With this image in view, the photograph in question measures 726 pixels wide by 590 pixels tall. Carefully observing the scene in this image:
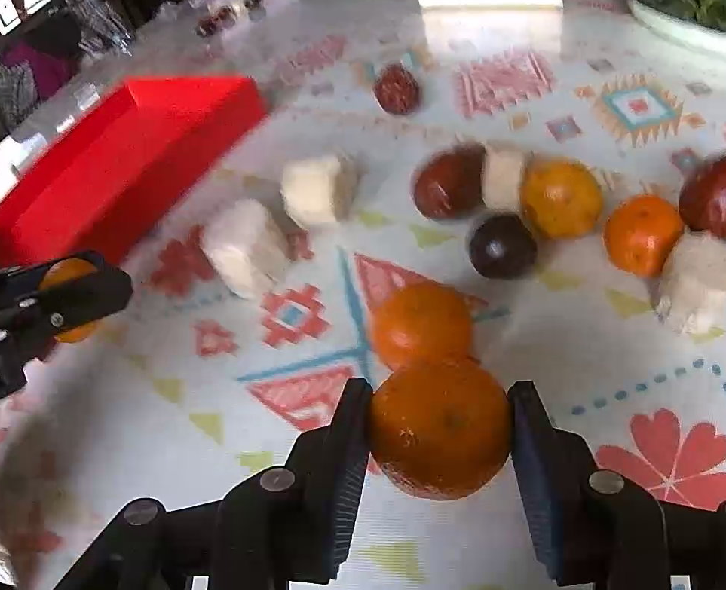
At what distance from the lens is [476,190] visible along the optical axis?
0.616 ft

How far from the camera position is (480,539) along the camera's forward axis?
125 millimetres

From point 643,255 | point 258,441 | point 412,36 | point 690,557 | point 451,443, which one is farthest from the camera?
point 412,36

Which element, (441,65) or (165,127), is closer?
(441,65)

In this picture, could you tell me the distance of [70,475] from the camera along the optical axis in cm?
18.0

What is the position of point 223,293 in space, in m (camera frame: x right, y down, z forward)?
(-0.068, 0.000, 0.220)

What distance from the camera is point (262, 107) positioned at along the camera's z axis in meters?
0.309

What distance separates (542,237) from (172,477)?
0.184 m

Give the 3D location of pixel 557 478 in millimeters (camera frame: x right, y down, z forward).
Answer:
(34, 34, 73)

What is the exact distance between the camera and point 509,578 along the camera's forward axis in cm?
11.5

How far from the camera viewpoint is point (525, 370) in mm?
153

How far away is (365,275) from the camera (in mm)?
201

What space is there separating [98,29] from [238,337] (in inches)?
51.15

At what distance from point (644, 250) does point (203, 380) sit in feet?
0.605

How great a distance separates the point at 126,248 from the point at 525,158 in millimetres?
234

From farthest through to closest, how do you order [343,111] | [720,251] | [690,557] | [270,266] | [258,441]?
[343,111] → [270,266] → [258,441] → [720,251] → [690,557]

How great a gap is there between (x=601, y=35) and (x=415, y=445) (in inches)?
13.63

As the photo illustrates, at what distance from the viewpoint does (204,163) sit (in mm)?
289

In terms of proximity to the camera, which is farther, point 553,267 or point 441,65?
point 441,65

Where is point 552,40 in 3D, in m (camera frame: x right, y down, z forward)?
(0.139, -0.196, 0.293)

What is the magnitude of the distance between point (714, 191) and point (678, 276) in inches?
1.37

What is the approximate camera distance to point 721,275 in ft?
0.382

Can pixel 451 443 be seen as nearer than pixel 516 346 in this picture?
Yes
